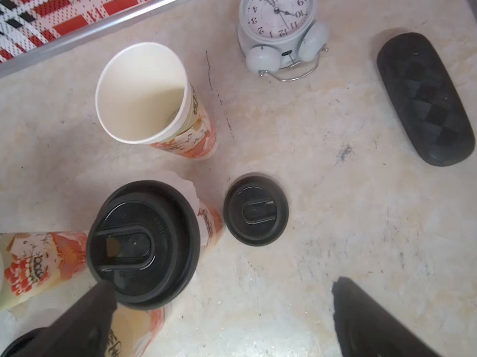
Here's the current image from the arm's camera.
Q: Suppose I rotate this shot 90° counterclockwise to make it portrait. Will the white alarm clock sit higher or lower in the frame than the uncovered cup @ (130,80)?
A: higher
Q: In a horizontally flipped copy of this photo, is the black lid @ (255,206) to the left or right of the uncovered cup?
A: left
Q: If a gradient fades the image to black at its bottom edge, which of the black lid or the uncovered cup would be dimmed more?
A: the black lid
